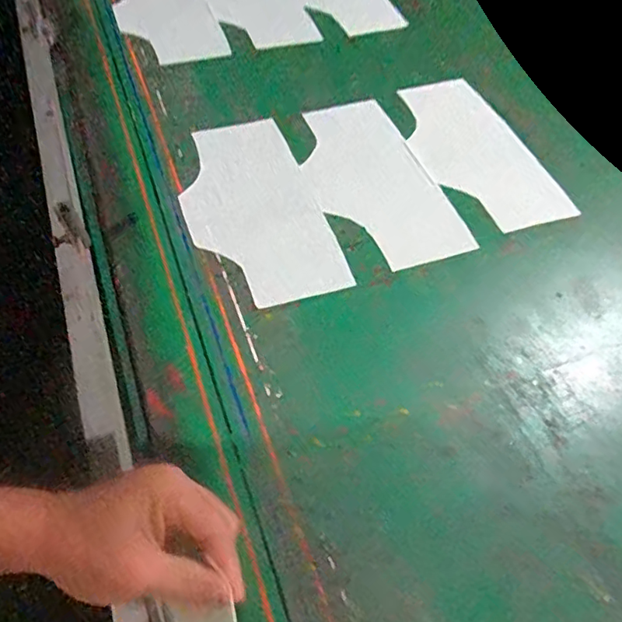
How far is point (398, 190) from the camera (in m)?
0.752
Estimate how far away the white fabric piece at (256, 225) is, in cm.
70.9
